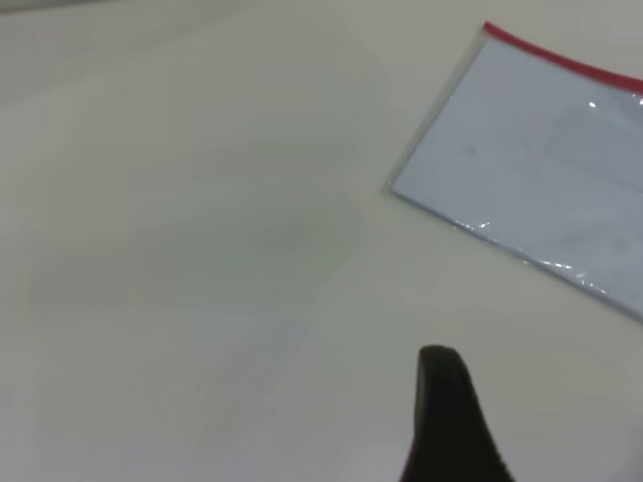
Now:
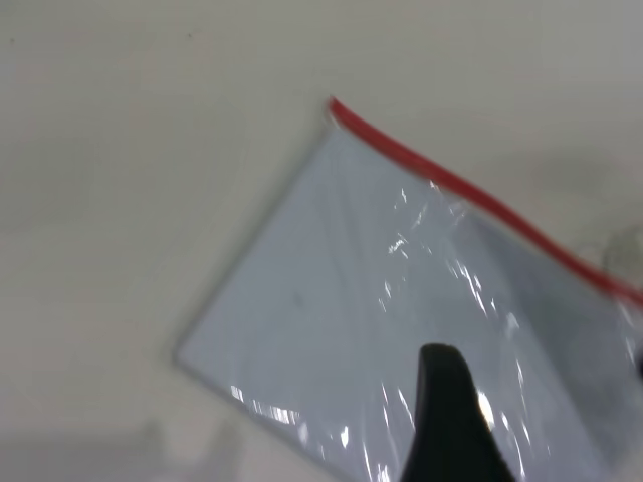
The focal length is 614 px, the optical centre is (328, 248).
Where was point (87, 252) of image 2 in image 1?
[306, 135]
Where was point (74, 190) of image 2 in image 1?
[299, 98]
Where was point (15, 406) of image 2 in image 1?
[260, 220]
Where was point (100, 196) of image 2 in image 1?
[315, 102]
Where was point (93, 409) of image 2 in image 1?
[306, 227]
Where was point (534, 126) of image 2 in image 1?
out of view
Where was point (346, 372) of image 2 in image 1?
[484, 222]
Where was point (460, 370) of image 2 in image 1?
on the gripper
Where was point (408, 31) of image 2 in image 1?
out of view
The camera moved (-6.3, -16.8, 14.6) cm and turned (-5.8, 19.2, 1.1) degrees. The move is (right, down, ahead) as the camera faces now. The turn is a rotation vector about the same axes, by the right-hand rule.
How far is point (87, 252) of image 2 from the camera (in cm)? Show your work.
Same point in image 1: (306, 135)
Lens distortion: small
With the camera's turn undone = (306, 135) rotated by (5.8, -19.2, -1.1) degrees = (82, 60)
Shift in y = 60 - 252 = -192 px
Pixels from centre = 60 - 248 = -188 px
Depth = (focal length * move down - pixels from centre * move ahead) / shift = (614 * (-16.8) - (-188) * 14.6) / (-192) = (-10315.2 - (-2744.8)) / (-192) = -7570.4 / (-192) = 39.4 cm
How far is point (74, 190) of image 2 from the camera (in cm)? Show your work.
Same point in image 1: (299, 98)
Lens distortion: small
With the camera's turn undone = (299, 98) rotated by (5.8, -19.2, -1.1) degrees = (72, 18)
Shift in y = 18 - 190 = -172 px
Pixels from centre = 18 - 248 = -230 px
Depth = (focal length * move down - pixels from centre * move ahead) / shift = (614 * (-16.8) - (-230) * 14.6) / (-172) = (-10315.2 - (-3358)) / (-172) = -6957.2 / (-172) = 40.4 cm
